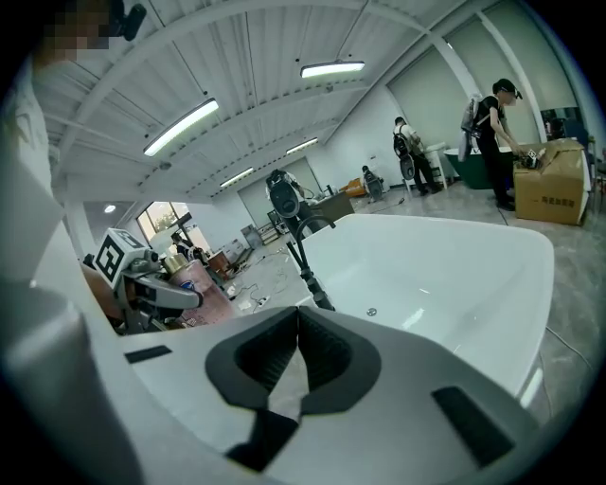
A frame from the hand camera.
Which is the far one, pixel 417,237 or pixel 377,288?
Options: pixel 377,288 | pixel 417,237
pixel 377,288
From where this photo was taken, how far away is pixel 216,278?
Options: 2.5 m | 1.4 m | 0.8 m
2.5 m
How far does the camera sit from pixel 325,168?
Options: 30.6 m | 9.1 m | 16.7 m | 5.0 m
5.0 m
